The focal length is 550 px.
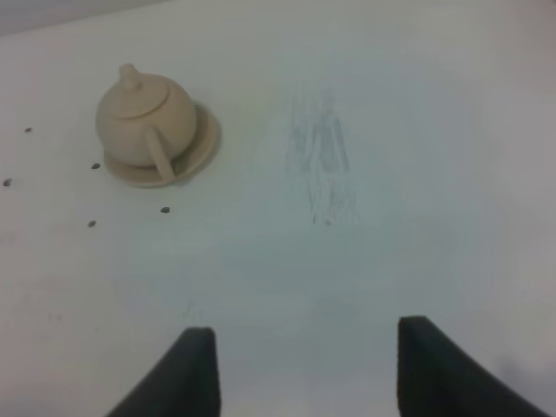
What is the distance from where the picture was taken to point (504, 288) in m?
0.396

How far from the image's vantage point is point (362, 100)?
0.526 meters

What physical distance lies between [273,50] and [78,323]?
1.098ft

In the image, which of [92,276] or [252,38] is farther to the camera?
[252,38]

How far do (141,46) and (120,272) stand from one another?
289 millimetres

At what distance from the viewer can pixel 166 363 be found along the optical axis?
3.90 inches

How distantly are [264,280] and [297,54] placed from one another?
0.872 feet

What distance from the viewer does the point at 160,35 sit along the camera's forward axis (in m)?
0.627

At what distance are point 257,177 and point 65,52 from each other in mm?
302

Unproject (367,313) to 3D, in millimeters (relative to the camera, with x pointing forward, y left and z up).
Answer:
(399, -64, -75)

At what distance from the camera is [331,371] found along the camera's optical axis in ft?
1.237

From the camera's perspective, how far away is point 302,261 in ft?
1.415

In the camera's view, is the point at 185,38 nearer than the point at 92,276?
No

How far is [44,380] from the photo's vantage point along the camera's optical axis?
401 mm

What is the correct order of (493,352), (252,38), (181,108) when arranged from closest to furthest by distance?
(493,352) → (181,108) → (252,38)

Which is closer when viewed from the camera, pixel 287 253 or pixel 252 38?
pixel 287 253

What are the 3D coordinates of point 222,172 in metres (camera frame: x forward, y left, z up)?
(0.496, 0.050, 0.032)

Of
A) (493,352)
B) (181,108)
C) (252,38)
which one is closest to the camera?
(493,352)

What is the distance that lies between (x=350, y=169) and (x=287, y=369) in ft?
0.598

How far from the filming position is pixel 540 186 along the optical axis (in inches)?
17.47

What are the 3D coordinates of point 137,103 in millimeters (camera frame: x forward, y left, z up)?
(463, 116, 87)

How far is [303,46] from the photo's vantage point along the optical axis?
1.915 feet

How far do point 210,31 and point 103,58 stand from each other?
12.0 centimetres
